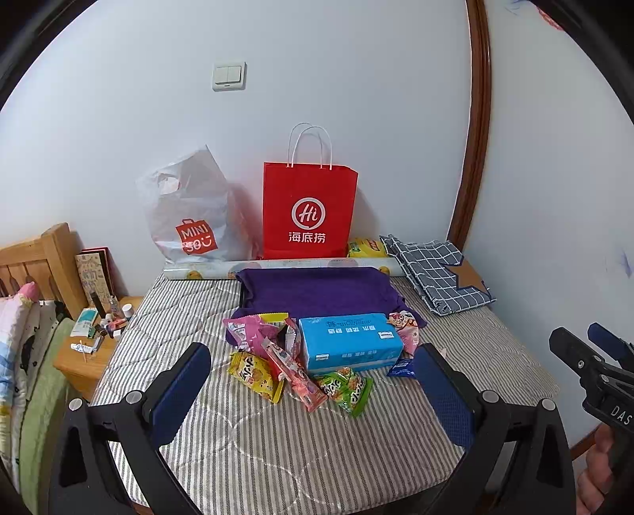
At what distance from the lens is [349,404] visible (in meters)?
0.297

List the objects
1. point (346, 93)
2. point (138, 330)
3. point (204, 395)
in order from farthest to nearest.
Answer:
point (346, 93), point (138, 330), point (204, 395)

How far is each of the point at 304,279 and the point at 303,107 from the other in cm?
46.2

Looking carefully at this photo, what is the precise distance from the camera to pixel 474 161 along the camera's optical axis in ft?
2.108

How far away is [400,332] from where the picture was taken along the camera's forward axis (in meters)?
0.400

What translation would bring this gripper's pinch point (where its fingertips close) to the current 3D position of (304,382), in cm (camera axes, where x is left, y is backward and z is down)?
(1.1, -16.9, 10.6)

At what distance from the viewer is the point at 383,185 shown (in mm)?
698

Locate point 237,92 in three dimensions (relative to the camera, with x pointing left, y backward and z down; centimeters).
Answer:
(20.1, -48.6, -48.3)

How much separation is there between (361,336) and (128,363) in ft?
1.316

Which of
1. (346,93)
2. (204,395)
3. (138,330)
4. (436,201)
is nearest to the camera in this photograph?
(204,395)

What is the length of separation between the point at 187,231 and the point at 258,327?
342 mm

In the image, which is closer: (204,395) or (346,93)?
(204,395)

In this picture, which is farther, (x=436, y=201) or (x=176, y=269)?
(x=436, y=201)

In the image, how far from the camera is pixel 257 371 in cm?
30.9

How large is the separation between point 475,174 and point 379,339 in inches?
28.20

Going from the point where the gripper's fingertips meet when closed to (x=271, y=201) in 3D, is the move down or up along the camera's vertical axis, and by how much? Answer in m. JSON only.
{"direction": "up", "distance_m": 0.216}

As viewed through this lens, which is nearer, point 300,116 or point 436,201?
point 300,116

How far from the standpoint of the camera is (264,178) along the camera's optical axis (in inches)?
21.11

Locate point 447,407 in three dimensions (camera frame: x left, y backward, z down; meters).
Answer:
(-0.050, -0.070, 0.049)

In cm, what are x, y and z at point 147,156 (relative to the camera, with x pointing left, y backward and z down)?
(47.7, -52.0, -34.3)

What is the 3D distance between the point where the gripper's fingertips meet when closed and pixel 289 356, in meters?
0.199

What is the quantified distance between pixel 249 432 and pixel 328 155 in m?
0.665

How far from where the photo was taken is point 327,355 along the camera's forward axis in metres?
0.329

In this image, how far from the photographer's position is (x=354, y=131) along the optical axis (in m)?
0.596

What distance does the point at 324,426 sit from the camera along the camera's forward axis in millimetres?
279

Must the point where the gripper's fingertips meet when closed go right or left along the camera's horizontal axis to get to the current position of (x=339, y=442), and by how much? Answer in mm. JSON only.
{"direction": "right", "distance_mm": 34}

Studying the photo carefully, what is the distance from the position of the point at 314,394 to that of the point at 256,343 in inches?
4.35
